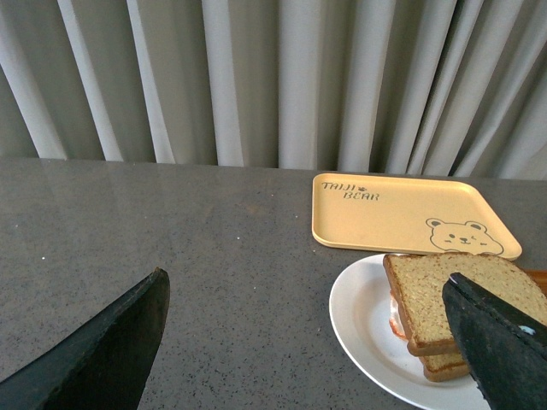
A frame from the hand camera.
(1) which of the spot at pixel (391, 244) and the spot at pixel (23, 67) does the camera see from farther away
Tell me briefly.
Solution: The spot at pixel (23, 67), it's more distant.
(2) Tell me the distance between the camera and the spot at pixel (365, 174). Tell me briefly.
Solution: Its depth is about 0.694 metres.
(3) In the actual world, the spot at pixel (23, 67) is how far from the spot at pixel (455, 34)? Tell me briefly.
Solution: About 0.766 metres.
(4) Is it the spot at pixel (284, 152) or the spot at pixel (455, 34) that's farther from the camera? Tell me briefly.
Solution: the spot at pixel (284, 152)
